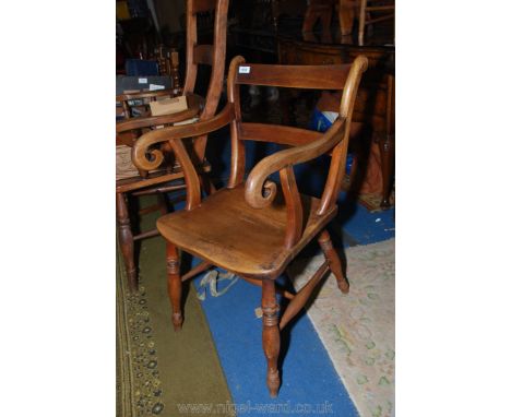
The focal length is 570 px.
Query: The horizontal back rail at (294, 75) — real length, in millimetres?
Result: Approx. 393 millimetres
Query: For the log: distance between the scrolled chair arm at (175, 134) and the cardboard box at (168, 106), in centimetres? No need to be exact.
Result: Approx. 51 centimetres
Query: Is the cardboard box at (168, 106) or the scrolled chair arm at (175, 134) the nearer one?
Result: The scrolled chair arm
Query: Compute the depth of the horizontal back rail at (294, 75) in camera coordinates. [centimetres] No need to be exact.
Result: Approx. 204 centimetres
